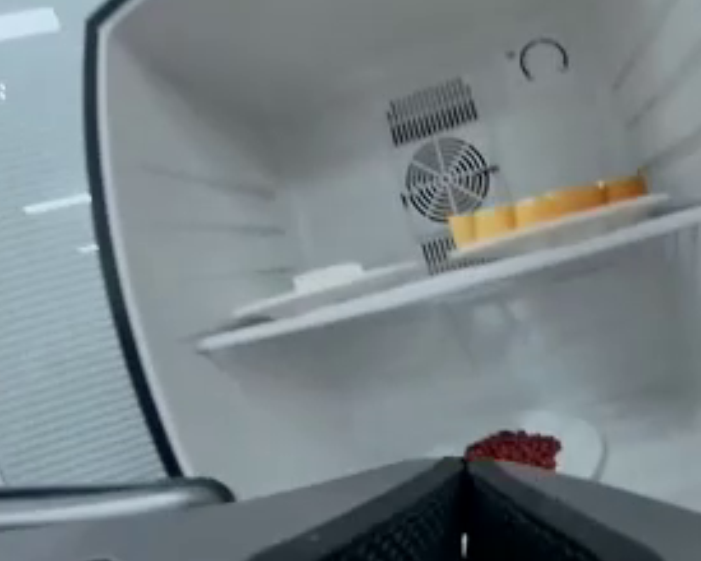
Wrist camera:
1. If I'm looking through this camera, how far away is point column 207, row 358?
11 inches.
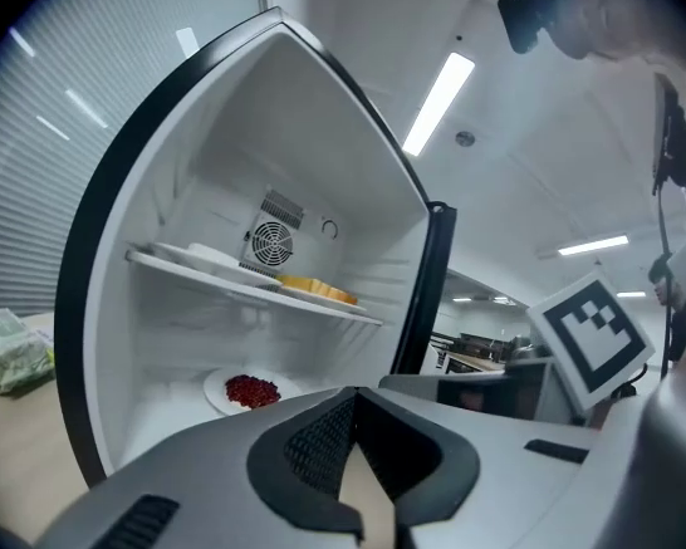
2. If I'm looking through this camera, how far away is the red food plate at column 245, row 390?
9 inches.
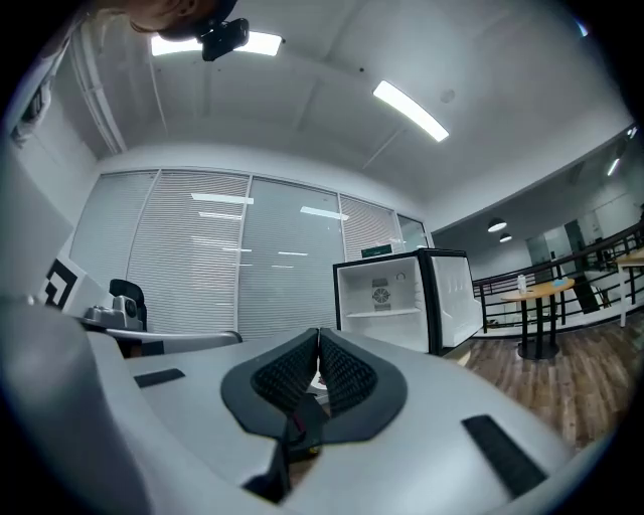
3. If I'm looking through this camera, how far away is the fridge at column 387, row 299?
32 inches.
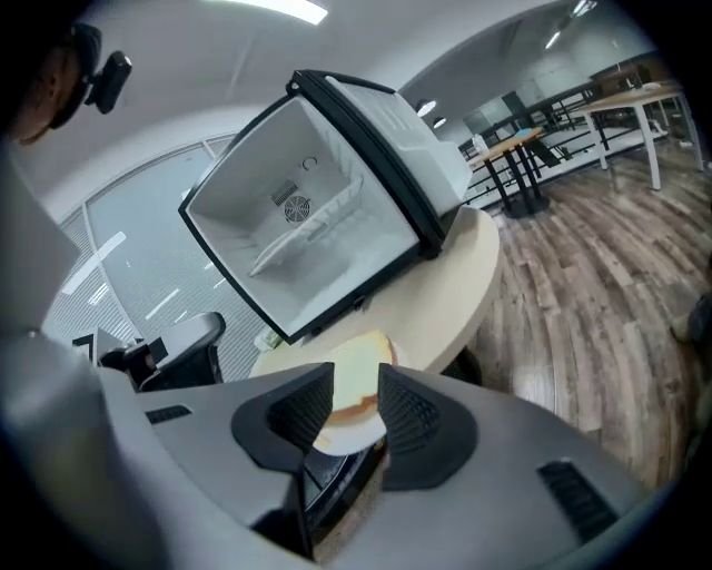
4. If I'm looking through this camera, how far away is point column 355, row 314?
15 inches.
